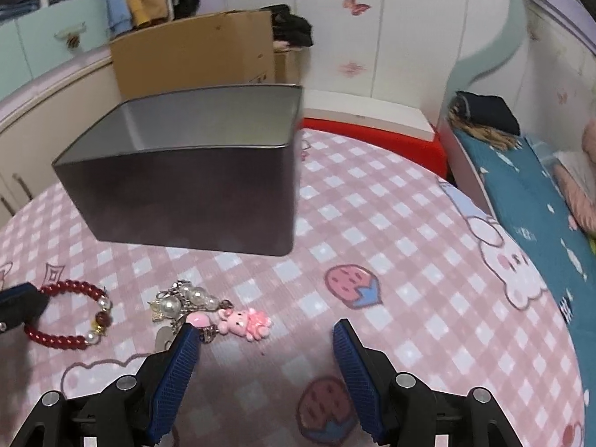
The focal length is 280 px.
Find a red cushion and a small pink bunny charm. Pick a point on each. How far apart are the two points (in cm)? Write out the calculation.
Red cushion: pixel (429, 154), depth ≈ 93.7 cm
Small pink bunny charm: pixel (251, 324), depth ≈ 12.7 cm
Gap in the image plane ≈ 85.5 cm
Depth gap = 93.7 - 12.7 = 81.0 cm
Distance = sqrt(gap in the image plane^2 + depth gap^2) = sqrt(85.5^2 + 81.0^2) = 117.8 cm
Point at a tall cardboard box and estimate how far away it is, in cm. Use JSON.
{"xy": [217, 49], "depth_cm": 54.8}
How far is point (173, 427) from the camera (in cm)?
10.2
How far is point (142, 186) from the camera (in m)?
0.127
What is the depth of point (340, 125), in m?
0.995
